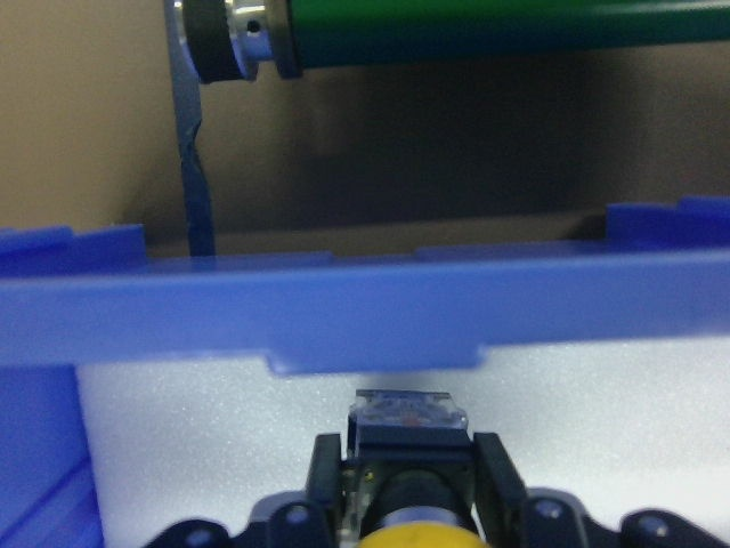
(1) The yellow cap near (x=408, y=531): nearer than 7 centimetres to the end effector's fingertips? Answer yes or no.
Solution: Yes
